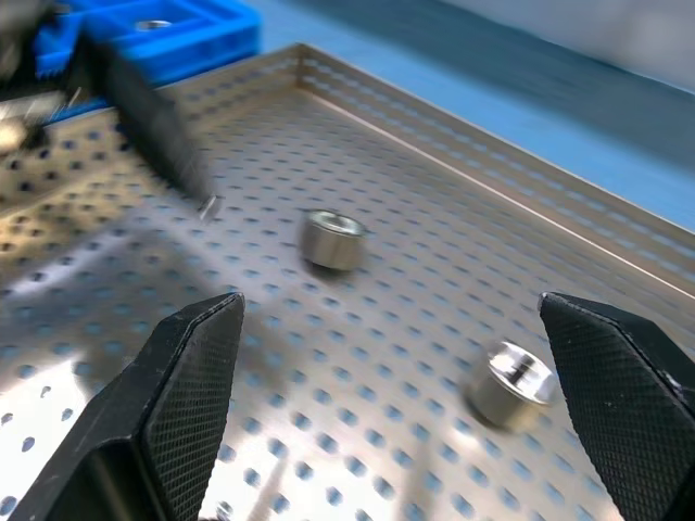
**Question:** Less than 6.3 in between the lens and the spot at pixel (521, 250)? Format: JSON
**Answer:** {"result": false}

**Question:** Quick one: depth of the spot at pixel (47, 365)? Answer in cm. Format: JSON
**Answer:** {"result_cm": 18.9}

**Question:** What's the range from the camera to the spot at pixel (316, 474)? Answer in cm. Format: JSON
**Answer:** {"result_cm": 17.7}

